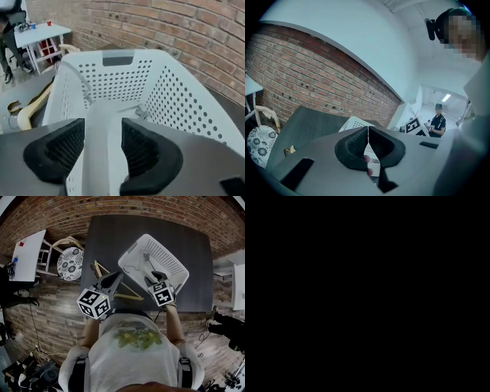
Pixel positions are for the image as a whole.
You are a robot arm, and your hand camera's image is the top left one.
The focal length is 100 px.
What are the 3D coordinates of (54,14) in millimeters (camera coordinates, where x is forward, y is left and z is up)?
(923, 945, 1131)

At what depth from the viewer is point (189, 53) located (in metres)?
0.489

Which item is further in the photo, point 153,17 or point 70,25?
point 70,25

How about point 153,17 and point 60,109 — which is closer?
point 60,109

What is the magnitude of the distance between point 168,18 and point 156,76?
393 mm

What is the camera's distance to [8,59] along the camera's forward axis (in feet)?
4.375

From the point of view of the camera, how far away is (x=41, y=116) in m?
0.301

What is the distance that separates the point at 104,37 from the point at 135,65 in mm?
642

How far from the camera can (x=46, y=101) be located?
335 mm

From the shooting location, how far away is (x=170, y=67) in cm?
24.4

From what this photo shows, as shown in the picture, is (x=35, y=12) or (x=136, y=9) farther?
(x=35, y=12)

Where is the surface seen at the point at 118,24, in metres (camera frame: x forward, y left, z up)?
(0.592, 0.007, 0.500)

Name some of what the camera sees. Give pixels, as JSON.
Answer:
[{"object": "white hanger", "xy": [97, 168]}]

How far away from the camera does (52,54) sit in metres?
0.921

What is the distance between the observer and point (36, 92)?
1.152ft

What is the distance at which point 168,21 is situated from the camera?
43.6cm

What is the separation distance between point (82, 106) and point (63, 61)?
0.523 feet

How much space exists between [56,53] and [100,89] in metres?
1.057
